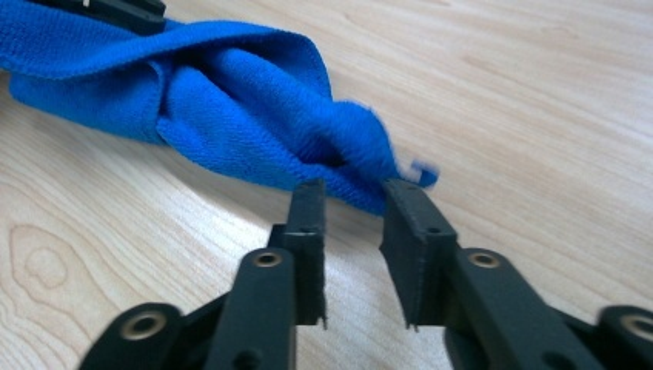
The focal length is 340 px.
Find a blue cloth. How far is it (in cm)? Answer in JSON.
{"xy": [211, 88], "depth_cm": 15.7}
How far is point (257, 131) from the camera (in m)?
0.146
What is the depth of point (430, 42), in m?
0.216
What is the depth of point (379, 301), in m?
0.126
